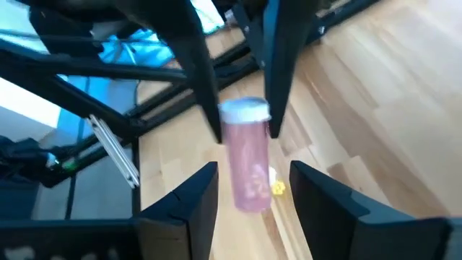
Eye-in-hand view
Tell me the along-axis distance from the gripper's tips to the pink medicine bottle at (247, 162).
14 millimetres.
